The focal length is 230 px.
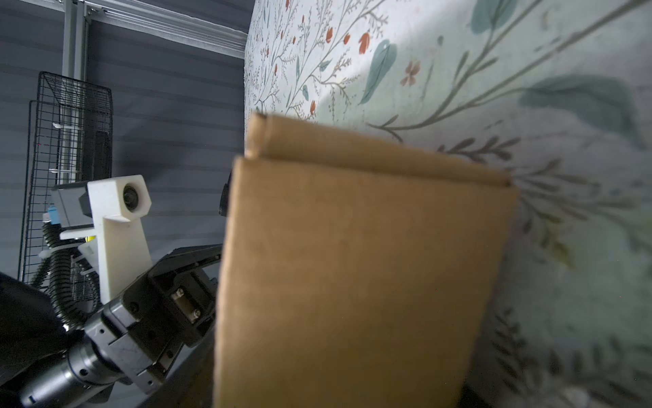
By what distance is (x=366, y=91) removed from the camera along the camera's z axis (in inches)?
5.42

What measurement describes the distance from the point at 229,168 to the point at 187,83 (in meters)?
0.235

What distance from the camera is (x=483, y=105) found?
0.255 feet

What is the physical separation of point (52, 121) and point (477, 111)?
2.482ft

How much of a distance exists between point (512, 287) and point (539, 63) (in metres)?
0.061

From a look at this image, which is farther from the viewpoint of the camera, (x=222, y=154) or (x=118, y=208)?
(x=222, y=154)

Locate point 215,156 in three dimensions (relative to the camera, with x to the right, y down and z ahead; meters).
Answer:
(-0.273, -0.111, 0.640)

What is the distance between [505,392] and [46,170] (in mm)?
753

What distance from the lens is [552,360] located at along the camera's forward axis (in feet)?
0.202

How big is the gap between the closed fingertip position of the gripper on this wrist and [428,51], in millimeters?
121

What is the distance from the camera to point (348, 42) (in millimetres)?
156

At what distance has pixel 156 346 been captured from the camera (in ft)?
0.533

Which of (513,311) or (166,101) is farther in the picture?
(166,101)

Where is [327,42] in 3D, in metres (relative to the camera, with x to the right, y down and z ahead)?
(0.011, -0.118, 0.184)

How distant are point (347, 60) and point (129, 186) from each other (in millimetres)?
189

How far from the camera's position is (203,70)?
2.090 ft

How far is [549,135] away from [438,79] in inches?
1.76

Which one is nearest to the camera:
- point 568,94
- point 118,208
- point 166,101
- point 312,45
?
point 568,94

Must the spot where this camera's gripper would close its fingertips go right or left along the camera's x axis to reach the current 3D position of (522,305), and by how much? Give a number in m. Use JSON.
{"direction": "right", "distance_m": 0.063}

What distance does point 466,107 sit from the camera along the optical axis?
0.083 m

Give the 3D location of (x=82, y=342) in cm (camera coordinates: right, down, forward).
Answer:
(-17.9, 10.5, 17.8)

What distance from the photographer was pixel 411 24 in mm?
106

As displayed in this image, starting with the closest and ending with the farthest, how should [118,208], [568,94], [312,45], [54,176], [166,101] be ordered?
[568,94] < [118,208] < [312,45] < [54,176] < [166,101]

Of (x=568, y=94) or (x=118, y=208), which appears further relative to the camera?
(x=118, y=208)

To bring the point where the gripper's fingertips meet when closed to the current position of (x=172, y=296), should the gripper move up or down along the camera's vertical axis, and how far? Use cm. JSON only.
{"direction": "down", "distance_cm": 1.9}

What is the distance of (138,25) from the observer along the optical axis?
56.9 centimetres

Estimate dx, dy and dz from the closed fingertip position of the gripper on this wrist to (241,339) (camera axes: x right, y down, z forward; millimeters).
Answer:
(-14, -24, -48)
